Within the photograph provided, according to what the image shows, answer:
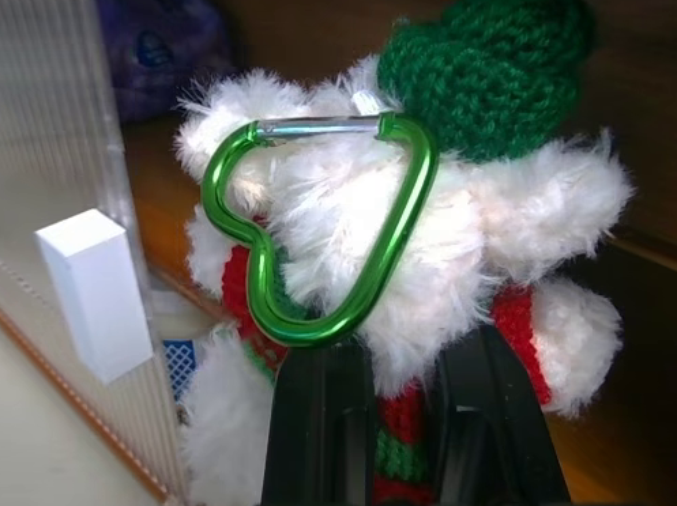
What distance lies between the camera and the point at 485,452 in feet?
0.244

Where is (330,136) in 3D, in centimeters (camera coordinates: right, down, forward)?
(-0.1, -2.0, 9.1)

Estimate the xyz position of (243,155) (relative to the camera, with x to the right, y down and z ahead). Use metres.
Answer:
(-0.017, -0.018, 0.098)

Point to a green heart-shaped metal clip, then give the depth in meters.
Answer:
[327,226], 0.085 meters

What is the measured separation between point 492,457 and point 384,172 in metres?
0.045

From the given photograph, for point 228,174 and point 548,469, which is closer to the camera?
point 548,469

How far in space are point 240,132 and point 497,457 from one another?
67 mm

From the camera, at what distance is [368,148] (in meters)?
0.088

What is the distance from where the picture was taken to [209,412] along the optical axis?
0.448 ft

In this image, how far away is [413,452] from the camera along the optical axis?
0.290 feet

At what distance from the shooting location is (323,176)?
8.8 cm

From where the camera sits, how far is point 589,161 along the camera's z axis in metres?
0.089

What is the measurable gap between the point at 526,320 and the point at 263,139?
5.7 centimetres

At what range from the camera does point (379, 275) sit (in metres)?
0.080

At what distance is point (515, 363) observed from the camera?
0.083m

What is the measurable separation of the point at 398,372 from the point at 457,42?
0.052m
